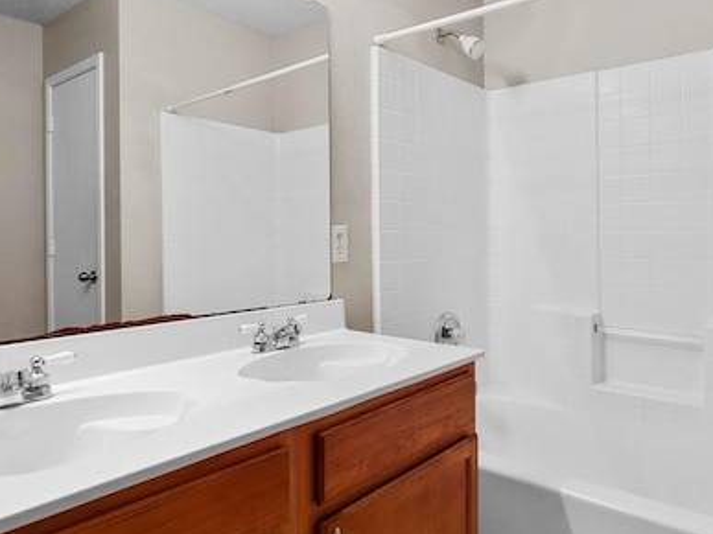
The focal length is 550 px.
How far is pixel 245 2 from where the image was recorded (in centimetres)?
152

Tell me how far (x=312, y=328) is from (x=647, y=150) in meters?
1.41

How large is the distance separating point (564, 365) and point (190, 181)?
161 cm

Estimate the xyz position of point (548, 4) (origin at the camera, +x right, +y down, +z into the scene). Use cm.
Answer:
(82, -112, 222)

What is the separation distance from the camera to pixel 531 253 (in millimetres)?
2320

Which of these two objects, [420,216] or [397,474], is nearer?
[397,474]

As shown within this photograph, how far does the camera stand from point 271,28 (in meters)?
1.58

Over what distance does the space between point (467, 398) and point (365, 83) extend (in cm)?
109

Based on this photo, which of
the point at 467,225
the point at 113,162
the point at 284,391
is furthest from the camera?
the point at 467,225

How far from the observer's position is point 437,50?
6.97 feet

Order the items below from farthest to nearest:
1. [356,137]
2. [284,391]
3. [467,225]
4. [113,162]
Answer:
[467,225] → [356,137] → [113,162] → [284,391]

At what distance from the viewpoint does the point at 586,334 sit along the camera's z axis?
7.04ft

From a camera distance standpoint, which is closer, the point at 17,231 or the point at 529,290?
the point at 17,231

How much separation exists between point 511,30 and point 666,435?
1.76 metres

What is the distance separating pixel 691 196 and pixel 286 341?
4.98 ft

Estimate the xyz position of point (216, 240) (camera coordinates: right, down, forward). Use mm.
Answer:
(-367, -75, 1522)

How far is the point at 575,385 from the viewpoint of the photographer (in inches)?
85.9

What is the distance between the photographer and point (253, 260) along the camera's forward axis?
1.60 meters

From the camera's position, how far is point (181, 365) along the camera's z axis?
1.36 m

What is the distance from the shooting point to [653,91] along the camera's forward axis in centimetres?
195

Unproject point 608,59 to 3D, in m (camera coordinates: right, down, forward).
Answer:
(1.01, -0.83, 2.07)
